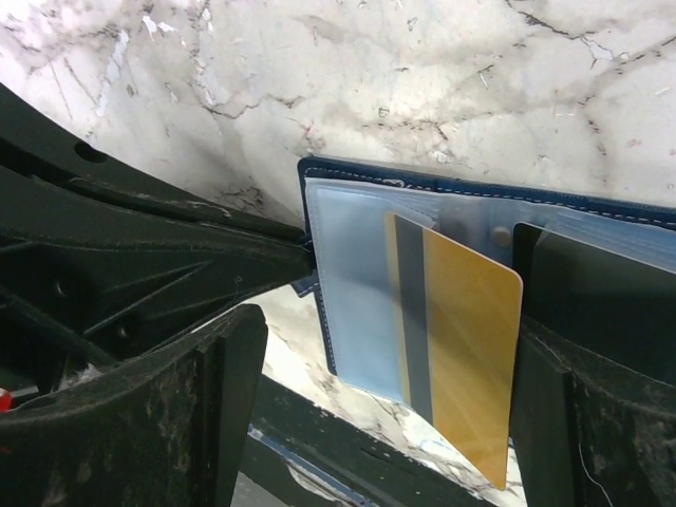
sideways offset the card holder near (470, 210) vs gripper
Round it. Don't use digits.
right by one inch
